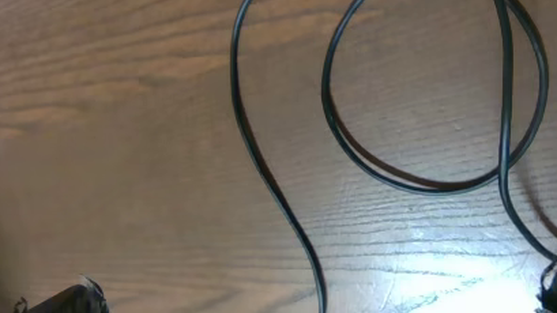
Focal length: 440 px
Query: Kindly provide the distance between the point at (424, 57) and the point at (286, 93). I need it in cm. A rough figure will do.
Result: The distance is about 10 cm.
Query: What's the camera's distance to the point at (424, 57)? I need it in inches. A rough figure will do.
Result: That's 11 in.
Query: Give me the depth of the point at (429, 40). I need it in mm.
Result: It's about 265 mm away.
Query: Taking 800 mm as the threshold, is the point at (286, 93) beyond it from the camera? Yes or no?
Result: no
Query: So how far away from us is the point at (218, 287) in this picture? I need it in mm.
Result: Roughly 381 mm.
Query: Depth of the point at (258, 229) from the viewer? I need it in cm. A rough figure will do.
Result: Its depth is about 35 cm.
